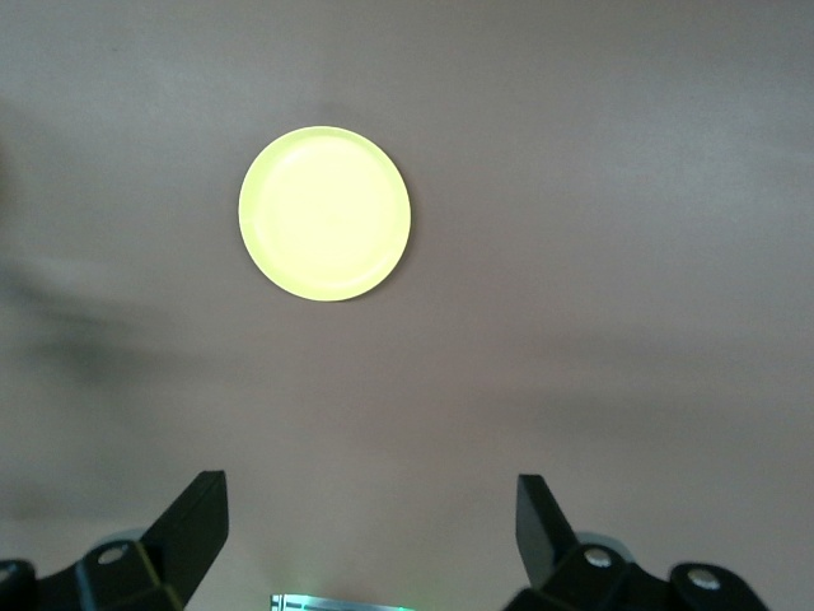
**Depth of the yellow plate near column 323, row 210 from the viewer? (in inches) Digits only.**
21.2

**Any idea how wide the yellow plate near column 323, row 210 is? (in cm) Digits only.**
18.4

